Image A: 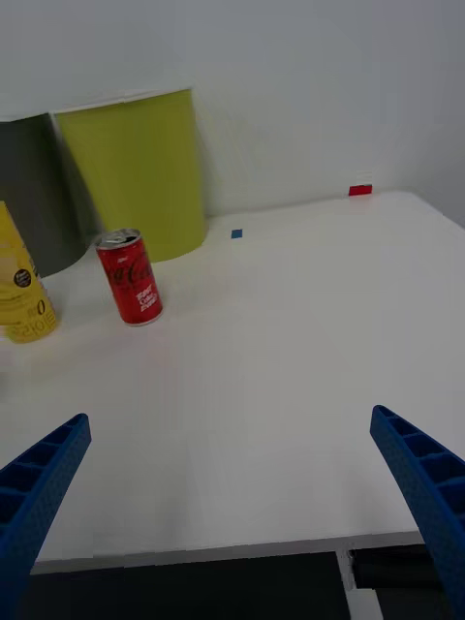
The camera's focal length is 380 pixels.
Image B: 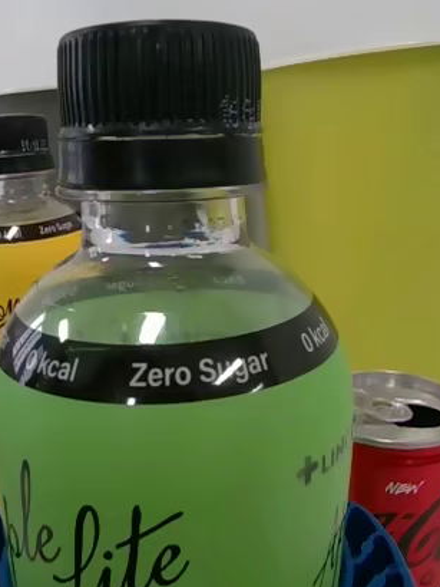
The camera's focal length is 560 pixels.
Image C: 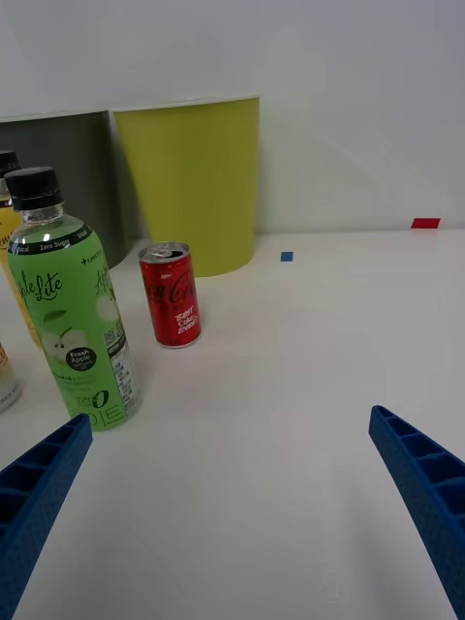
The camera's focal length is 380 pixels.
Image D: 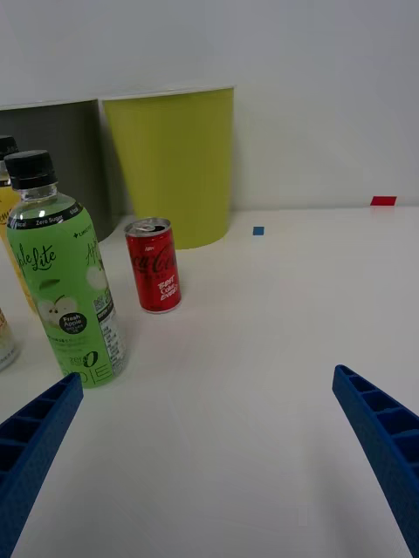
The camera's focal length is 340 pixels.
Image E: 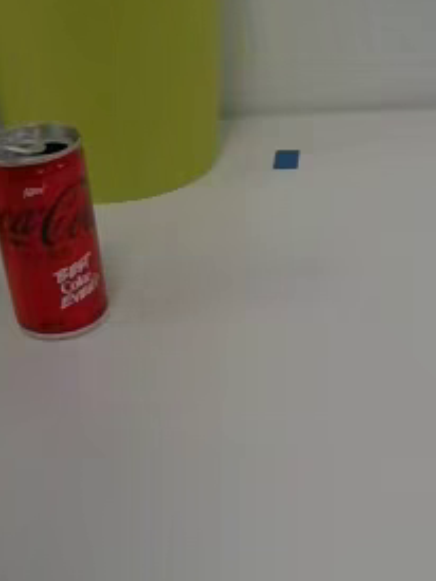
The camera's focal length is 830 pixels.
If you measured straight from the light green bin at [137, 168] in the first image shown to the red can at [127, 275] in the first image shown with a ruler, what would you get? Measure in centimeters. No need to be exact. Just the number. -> 18
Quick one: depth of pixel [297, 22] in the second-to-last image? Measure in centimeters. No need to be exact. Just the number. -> 51
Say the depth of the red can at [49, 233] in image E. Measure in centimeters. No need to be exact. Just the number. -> 42
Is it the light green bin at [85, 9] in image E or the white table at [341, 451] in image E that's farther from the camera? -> light green bin
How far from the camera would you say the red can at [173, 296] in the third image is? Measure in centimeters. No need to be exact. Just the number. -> 38
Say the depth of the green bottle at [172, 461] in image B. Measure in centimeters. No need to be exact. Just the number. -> 8
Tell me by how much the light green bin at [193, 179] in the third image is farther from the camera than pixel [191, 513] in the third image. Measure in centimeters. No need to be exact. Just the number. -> 23
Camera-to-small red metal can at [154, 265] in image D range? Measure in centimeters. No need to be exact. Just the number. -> 38
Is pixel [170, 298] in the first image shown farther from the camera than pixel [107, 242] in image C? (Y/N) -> N.
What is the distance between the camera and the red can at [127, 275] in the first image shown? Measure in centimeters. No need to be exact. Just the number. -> 42
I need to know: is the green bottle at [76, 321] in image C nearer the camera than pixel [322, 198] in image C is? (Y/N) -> Y.
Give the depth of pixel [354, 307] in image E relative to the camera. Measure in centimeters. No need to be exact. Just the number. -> 45
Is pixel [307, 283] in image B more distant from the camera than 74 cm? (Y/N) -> N.
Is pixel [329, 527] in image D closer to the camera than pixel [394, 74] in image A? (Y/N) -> Y.
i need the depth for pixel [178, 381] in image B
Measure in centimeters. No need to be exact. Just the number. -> 8
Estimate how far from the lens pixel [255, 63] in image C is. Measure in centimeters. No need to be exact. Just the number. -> 54
